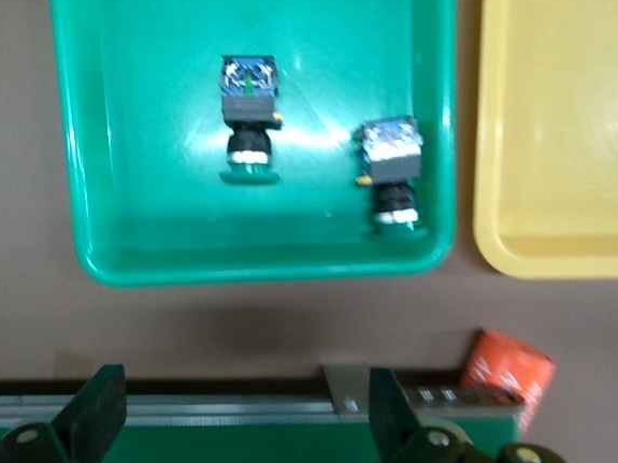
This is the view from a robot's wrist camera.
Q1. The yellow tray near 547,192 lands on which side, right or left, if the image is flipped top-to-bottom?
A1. right

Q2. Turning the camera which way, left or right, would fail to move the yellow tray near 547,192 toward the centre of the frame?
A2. left

